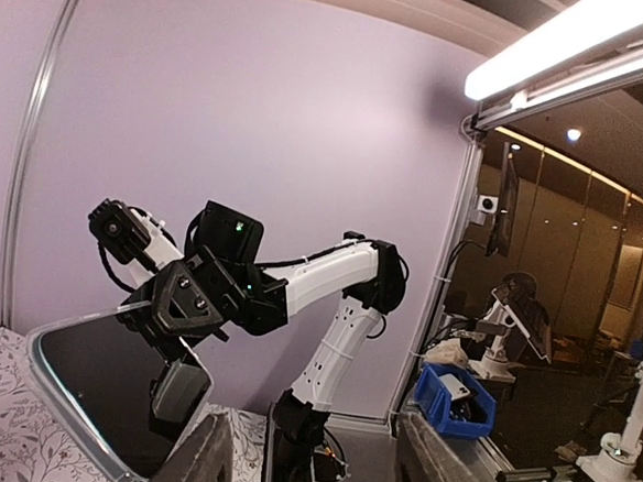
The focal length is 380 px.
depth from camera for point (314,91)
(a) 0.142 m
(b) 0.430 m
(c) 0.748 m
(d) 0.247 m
c
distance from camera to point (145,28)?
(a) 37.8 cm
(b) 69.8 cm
b
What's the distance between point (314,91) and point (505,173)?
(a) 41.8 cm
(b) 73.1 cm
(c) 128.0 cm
a
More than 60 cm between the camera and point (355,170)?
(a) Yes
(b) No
a
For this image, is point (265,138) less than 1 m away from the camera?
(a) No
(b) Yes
b
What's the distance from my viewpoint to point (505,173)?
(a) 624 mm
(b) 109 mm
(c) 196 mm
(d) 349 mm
a
